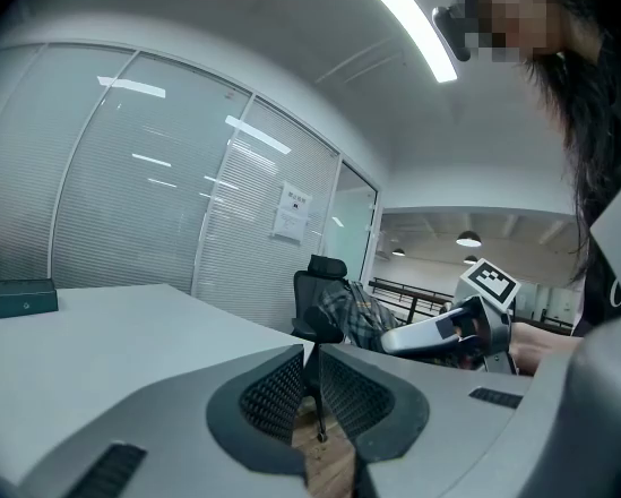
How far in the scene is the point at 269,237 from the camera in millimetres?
1397

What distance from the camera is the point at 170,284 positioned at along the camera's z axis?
3.108ft

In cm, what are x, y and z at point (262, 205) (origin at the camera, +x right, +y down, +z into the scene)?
(-38.0, -35.4, 133.4)

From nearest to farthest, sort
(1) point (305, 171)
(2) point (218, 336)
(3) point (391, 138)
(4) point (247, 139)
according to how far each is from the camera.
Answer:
(2) point (218, 336) → (4) point (247, 139) → (1) point (305, 171) → (3) point (391, 138)

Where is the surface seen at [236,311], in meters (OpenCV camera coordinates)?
(-0.599, 0.505, 1.264)

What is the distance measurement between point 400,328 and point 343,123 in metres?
2.34

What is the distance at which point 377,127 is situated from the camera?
2.27 metres

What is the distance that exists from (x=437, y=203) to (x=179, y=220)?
2.68m

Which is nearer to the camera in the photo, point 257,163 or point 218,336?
point 218,336

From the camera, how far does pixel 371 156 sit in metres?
2.21

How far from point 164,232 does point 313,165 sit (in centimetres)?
139.1

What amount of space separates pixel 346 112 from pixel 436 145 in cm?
139.5

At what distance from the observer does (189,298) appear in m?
0.80

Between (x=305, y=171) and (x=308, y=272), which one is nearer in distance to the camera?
(x=308, y=272)

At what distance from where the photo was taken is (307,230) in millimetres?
1634

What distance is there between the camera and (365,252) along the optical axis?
93.11 inches

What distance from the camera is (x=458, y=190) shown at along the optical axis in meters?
1.69

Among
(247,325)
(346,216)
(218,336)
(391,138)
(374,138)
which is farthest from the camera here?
(391,138)

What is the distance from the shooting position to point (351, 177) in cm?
201.3

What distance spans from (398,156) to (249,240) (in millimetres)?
2673

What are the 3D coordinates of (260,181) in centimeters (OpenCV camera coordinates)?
(-39.5, -54.2, 130.0)

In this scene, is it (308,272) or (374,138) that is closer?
(308,272)

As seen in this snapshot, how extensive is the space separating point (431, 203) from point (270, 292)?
7.297 feet
